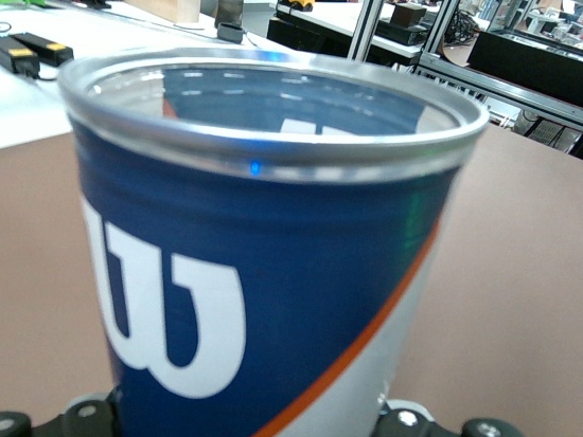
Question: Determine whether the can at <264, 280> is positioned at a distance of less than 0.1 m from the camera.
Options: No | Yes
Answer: Yes

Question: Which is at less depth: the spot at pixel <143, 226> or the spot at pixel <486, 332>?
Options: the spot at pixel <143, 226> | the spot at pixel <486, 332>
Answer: the spot at pixel <143, 226>

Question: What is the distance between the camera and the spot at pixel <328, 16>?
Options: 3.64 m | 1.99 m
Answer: 1.99 m

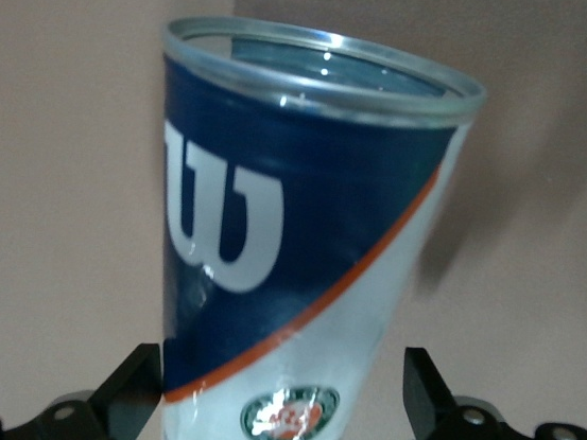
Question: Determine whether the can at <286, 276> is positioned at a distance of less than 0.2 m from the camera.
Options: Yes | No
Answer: Yes

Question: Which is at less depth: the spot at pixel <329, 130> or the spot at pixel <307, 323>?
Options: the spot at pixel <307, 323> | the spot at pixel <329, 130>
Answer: the spot at pixel <329, 130>

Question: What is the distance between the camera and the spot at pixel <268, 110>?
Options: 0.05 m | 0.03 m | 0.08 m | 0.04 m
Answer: 0.08 m

